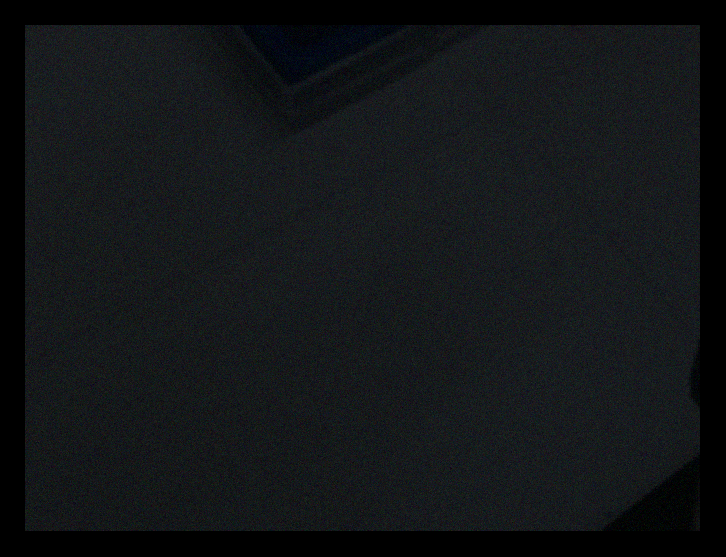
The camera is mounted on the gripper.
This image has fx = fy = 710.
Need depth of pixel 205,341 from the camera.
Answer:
6.7 in
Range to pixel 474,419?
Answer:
6.8 in
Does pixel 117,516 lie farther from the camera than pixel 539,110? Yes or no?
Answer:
no
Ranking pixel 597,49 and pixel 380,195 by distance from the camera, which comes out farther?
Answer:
pixel 597,49
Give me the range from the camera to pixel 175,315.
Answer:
6.8 in
